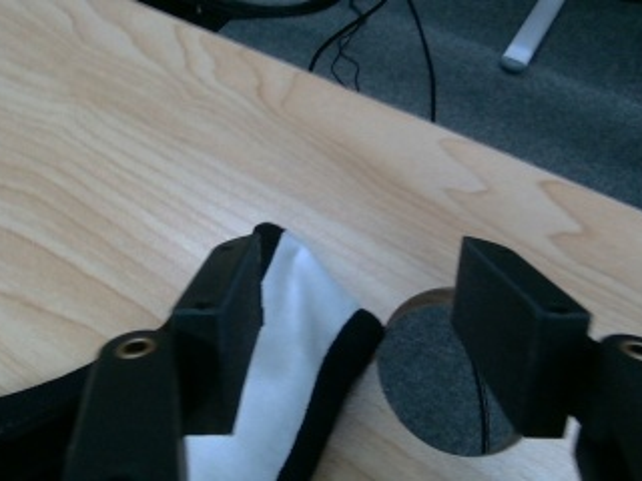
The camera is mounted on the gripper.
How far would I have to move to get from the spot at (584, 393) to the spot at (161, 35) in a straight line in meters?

It's about 0.218 m.

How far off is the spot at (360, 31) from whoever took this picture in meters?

Maybe 1.302 m.

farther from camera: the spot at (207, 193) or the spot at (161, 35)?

The spot at (161, 35).

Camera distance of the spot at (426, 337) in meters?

Looks like 0.138 m.

